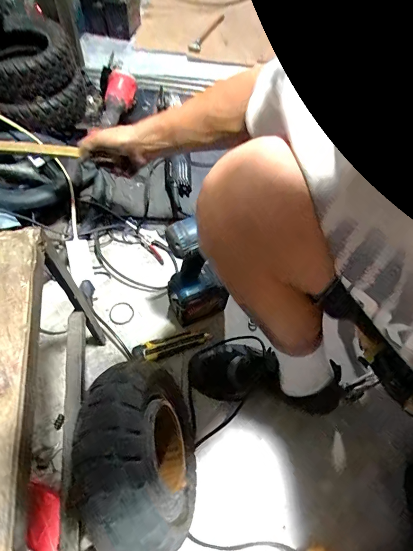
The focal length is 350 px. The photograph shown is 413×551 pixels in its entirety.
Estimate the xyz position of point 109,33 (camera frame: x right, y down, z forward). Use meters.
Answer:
(-0.342, -0.855, 1.243)

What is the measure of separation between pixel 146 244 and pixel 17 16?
2.455 ft

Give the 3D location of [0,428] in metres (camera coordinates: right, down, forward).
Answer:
(-0.170, 0.126, 0.291)

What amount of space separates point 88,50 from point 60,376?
1.117 m

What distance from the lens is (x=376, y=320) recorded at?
30.4cm

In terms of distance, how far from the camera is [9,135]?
88.1 cm

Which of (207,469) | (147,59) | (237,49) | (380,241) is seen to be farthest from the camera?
(237,49)

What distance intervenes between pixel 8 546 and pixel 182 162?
2.549 ft

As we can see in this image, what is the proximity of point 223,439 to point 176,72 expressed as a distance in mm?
1119

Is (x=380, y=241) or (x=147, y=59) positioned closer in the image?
(x=380, y=241)

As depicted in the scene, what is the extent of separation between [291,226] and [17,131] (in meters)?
0.875

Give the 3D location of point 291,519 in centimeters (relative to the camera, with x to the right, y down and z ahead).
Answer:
(14.1, 40.6, 58.6)

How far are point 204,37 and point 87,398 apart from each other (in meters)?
1.311

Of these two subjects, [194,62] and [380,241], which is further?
[194,62]

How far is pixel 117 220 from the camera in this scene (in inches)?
34.21

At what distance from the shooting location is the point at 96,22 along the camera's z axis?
1.218 metres

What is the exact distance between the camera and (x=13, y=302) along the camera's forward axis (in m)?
0.346

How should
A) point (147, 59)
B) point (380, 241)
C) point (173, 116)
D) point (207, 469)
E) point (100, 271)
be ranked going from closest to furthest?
point (380, 241) → point (173, 116) → point (207, 469) → point (100, 271) → point (147, 59)

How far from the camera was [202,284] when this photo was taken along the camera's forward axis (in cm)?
66.4

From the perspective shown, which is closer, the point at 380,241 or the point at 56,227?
the point at 380,241

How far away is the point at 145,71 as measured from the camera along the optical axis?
3.675ft

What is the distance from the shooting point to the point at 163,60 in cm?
116.7

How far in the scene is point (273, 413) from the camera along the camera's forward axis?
0.630m
